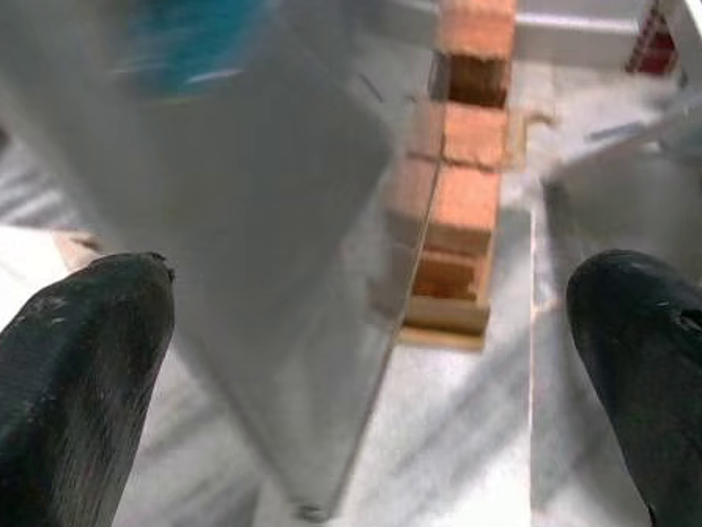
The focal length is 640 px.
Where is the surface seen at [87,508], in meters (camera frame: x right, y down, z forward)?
(-0.029, 0.027, 0.070)

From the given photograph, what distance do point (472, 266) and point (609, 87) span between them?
1.661ft

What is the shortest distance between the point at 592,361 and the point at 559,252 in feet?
2.849

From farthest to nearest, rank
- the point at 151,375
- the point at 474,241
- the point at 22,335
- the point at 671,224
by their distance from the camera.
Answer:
the point at 671,224 → the point at 474,241 → the point at 151,375 → the point at 22,335

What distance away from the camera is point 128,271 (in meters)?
0.088

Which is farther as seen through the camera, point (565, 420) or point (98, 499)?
point (565, 420)

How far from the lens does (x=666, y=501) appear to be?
77 millimetres

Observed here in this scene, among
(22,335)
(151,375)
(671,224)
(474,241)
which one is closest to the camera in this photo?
(22,335)

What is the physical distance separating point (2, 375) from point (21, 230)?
3.513 ft

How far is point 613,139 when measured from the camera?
1020 mm

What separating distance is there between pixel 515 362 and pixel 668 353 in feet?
2.633

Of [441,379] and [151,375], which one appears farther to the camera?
[441,379]

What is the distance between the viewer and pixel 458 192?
76.0cm

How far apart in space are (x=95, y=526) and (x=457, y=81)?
2.958ft

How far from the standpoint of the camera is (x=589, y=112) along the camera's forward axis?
1.051m

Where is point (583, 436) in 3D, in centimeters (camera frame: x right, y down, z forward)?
(28.6, 21.3, 79.4)

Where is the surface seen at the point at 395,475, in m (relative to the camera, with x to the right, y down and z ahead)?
(0.055, 0.258, 0.782)

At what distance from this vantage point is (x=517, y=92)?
3.563 ft

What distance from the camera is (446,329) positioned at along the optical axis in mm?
868

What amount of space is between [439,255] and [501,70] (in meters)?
0.291

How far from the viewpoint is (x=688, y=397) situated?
0.071 meters

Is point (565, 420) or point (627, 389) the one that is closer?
point (627, 389)

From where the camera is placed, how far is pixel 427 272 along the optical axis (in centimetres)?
81.9
